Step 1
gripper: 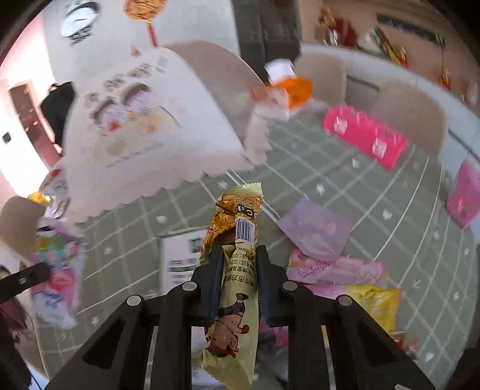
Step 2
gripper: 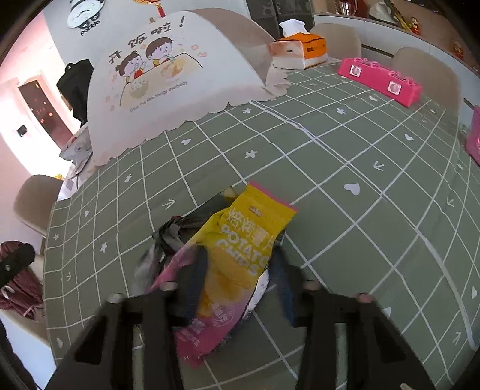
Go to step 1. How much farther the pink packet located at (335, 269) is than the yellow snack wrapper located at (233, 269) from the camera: 2.5 inches.
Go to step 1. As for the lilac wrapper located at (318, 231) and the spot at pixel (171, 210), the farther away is the spot at pixel (171, 210).
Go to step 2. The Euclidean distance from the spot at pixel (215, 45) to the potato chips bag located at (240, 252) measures 12.6 inches.
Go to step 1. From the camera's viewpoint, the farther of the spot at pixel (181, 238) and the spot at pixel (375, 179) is the spot at pixel (375, 179).
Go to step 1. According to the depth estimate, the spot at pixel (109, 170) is 10.2 inches from the camera.
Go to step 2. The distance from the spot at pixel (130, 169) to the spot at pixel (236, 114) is 6.9 inches.
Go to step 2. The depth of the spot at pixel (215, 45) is 8.9 inches.
